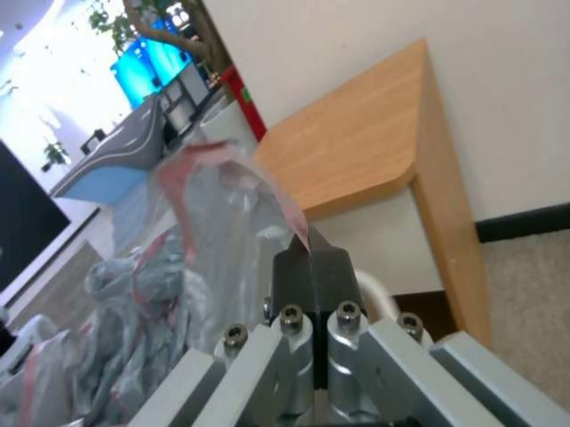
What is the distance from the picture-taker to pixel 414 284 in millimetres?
432

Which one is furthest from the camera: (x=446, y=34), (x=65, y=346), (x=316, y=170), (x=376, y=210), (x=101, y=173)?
(x=101, y=173)

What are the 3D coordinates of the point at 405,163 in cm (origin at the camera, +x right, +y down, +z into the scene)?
(14.0, -4.6, 33.8)

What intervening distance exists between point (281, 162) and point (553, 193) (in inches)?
24.47

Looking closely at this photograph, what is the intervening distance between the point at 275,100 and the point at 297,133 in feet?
0.612

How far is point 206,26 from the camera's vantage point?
1.193 metres

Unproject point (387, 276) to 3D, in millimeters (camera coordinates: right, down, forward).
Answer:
(155, 70, 444)

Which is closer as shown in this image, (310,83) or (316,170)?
(316,170)

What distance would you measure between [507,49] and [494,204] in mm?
289

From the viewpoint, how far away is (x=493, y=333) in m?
0.613

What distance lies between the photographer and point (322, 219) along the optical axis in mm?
423

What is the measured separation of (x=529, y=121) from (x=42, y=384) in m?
1.277

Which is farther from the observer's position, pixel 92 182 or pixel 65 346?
pixel 92 182

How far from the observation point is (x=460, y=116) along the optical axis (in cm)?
63.0

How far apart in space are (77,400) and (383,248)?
88.7 centimetres

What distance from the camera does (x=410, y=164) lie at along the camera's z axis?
1.084 ft

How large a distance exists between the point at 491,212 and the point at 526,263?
0.114m

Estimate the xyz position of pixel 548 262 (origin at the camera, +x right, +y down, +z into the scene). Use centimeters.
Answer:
(57.6, 7.7, 63.1)

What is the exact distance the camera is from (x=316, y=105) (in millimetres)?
656

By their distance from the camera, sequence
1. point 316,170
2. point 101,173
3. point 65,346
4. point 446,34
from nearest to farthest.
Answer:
point 316,170 < point 446,34 < point 65,346 < point 101,173

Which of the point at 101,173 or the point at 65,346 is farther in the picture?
the point at 101,173

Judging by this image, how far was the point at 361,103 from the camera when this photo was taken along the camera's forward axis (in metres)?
0.519

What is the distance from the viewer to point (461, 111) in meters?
0.625
